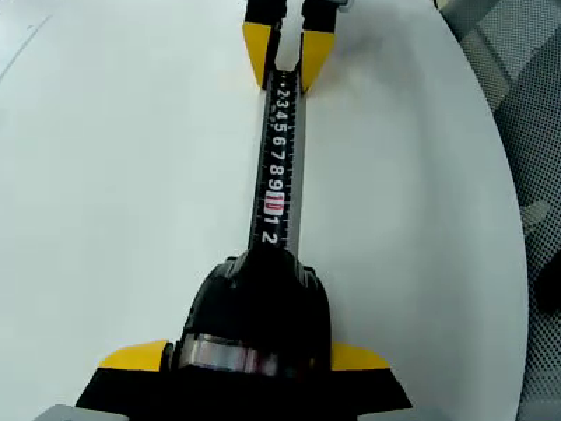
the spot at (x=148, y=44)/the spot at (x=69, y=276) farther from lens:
The spot at (x=148, y=44)
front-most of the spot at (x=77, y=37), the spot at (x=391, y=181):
The spot at (x=391, y=181)
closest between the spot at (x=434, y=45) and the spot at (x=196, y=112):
The spot at (x=196, y=112)
